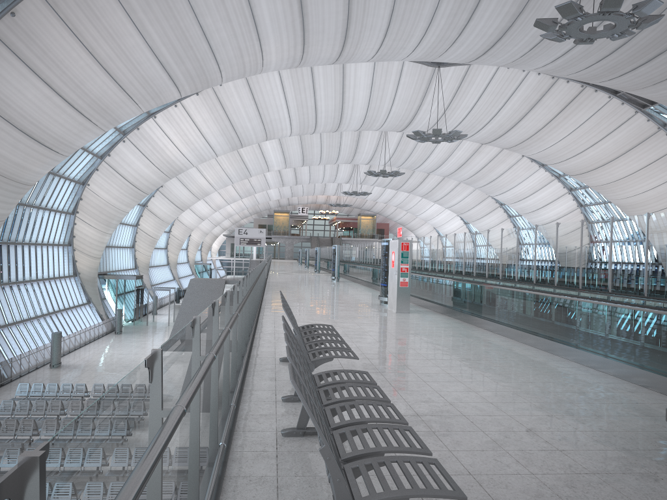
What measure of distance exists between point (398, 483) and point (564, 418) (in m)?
3.35

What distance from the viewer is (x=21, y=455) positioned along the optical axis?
0.89m

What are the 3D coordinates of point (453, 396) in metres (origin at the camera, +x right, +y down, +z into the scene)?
(1.20, 1.48, 5.82)

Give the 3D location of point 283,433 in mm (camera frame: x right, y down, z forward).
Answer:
(-382, 1394, 4376)

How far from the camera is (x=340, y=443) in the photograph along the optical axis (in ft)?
9.68

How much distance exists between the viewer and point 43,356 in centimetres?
3098

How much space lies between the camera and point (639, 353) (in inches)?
268

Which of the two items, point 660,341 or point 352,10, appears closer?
point 660,341

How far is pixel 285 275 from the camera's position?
3550 centimetres

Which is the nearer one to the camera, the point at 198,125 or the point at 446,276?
the point at 446,276

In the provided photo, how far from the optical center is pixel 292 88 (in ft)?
130

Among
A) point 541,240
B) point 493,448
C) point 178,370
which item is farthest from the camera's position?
point 541,240

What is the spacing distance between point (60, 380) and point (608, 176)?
42.2 metres

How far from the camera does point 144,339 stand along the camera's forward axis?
133 feet

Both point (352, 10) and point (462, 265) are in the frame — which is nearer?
point (462, 265)

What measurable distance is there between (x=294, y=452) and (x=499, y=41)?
27865mm

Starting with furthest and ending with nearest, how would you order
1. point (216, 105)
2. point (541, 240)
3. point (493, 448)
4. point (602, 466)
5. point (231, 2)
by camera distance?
point (216, 105)
point (231, 2)
point (541, 240)
point (493, 448)
point (602, 466)

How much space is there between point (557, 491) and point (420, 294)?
44.3ft

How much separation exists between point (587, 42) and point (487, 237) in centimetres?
974

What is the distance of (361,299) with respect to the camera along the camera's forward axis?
1843cm

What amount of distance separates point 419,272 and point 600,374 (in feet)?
48.6

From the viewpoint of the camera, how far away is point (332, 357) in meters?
5.27

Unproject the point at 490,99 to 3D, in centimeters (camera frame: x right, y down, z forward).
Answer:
(1133, -1091, 4179)
